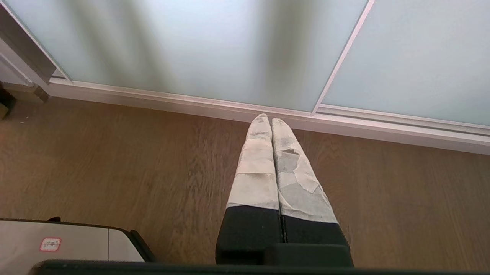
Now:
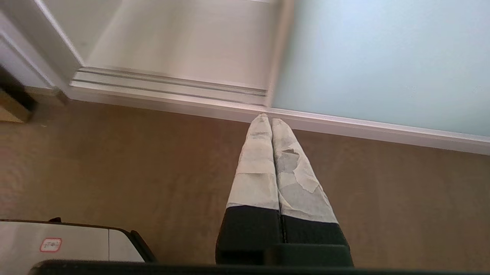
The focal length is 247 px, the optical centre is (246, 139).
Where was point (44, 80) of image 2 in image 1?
[21, 76]
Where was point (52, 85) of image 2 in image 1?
[29, 82]
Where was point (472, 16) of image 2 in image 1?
[439, 12]
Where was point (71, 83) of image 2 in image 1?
[50, 80]
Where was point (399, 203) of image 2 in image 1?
[378, 200]
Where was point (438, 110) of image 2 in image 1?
[417, 107]
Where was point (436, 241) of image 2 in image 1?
[413, 238]
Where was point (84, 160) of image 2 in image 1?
[62, 157]
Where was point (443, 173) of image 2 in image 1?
[423, 170]
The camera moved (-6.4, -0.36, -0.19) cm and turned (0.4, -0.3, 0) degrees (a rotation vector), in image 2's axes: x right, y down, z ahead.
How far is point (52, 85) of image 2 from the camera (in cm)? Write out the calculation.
Same point in image 1: (29, 82)
Lens distortion: small
Without the rotation = (29, 82) rotated by (-0.4, 0.3, 0) degrees = (32, 84)
Disparity in x = 32 − 52 = -20 px
Pixels from centre = 32 − 246 = -214 px
Depth = (focal length × move right − pixels from centre × move ahead) ÷ disparity = (247 × (-6.4) − (-214) × (-0.19)) ÷ (-20) = (-1580.8 − 40.66) ÷ (-20) = -1621.46 ÷ (-20) = 81.1 cm
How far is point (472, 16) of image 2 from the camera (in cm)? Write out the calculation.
Same point in image 1: (439, 12)
Lens distortion: small
Without the rotation = (439, 12) rotated by (-0.4, 0.3, 0) degrees = (440, 14)
Disparity in x = 440 − 472 = -32 px
Pixels from centre = 440 − 246 = 194 px
Depth = (focal length × move right − pixels from centre × move ahead) ÷ disparity = (247 × (-6.4) − 194 × (-0.19)) ÷ (-32) = (-1580.8 − (-36.86)) ÷ (-32) = -1543.94 ÷ (-32) = 48.2 cm
